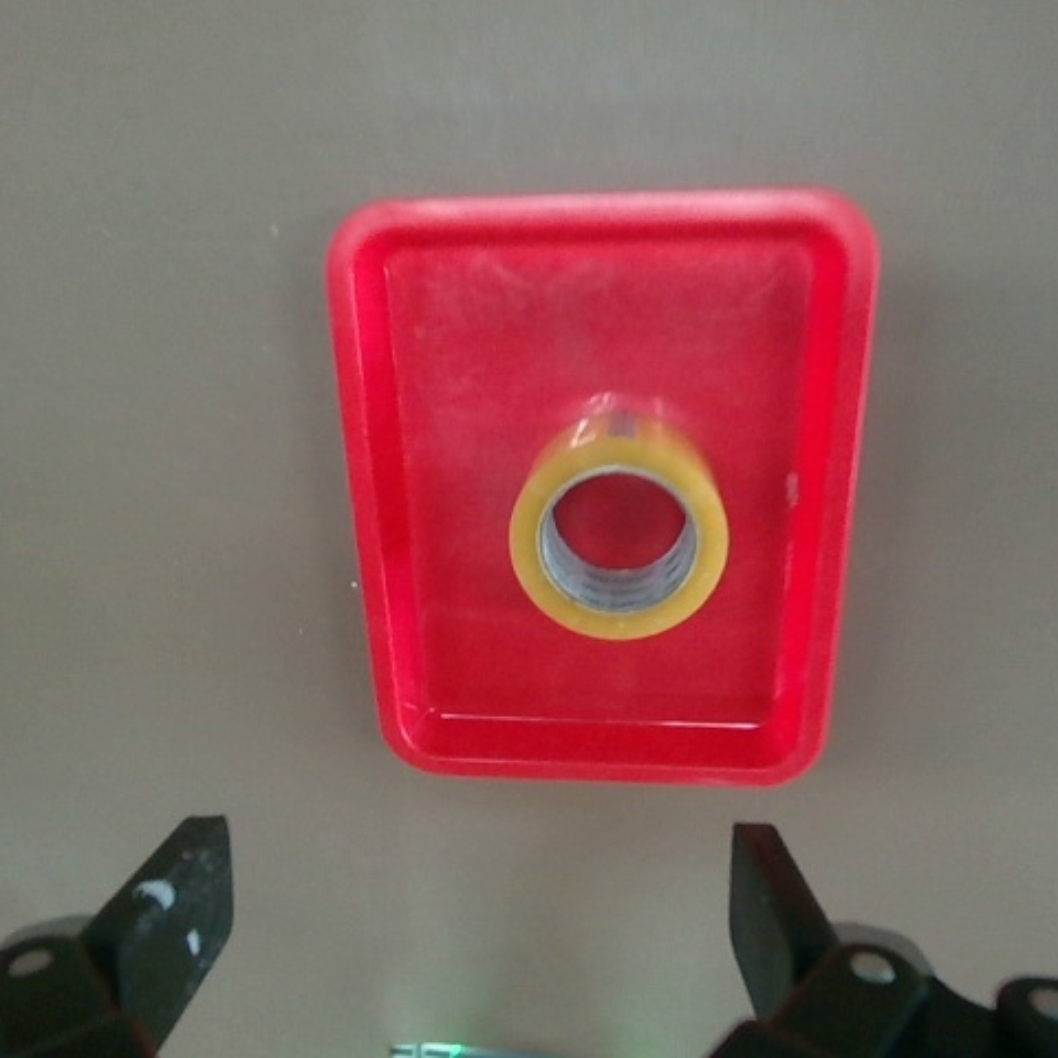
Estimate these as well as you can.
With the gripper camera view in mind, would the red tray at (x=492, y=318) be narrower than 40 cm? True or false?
True
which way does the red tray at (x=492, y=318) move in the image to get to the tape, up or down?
down
